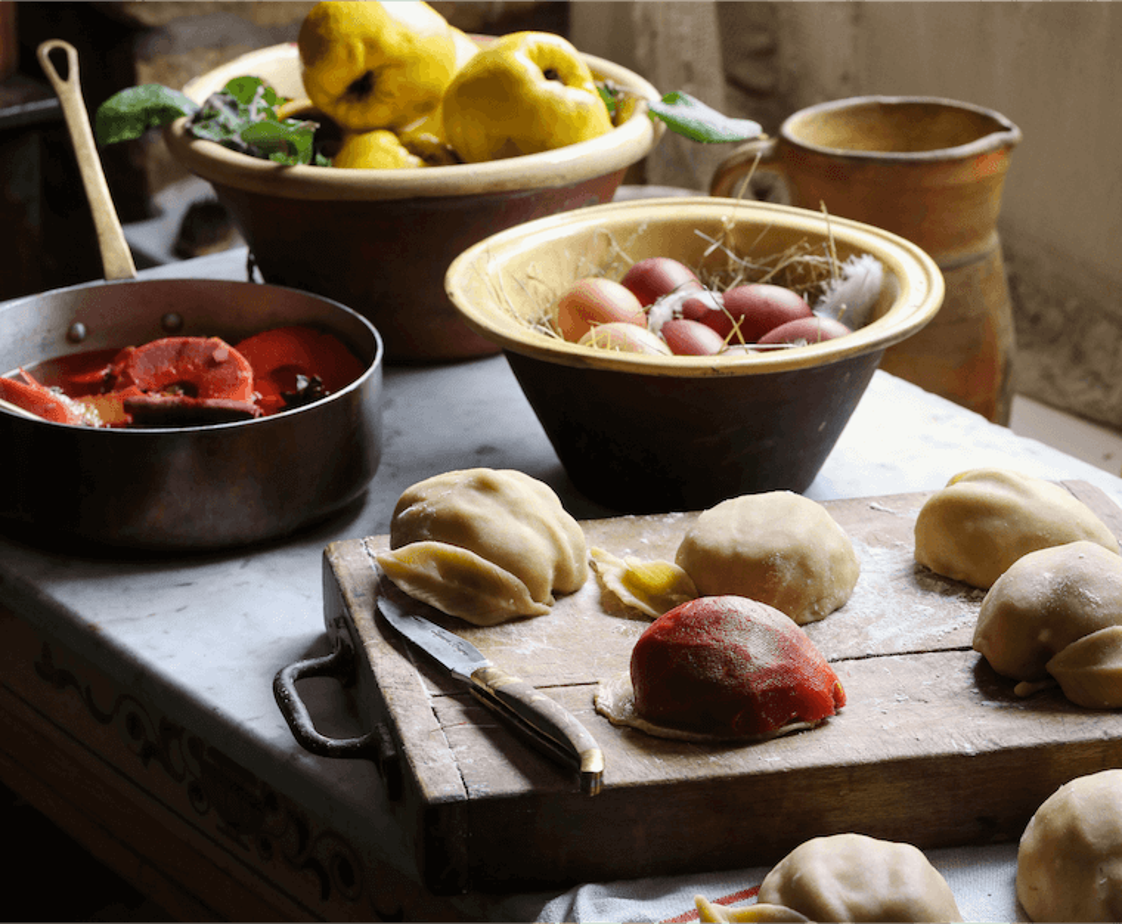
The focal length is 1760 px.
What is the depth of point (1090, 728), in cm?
77.8
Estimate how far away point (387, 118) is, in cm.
124.4
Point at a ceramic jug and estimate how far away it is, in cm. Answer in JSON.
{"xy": [920, 205], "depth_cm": 124.4}
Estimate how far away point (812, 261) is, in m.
1.115
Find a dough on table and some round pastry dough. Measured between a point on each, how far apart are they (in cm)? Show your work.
Dough on table: at (848, 884), depth ~ 70.8 cm
Round pastry dough: at (631, 718), depth ~ 77.9 cm
Gap across the image ~ 10.2 cm
Depth gap = 77.9 - 70.8 = 7.1 cm
Straight-line distance = sqrt(gap across the image**2 + depth gap**2) = sqrt(10.2**2 + 7.1**2) = 12.4 cm
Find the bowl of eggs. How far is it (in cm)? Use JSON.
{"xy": [694, 338], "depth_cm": 103.0}
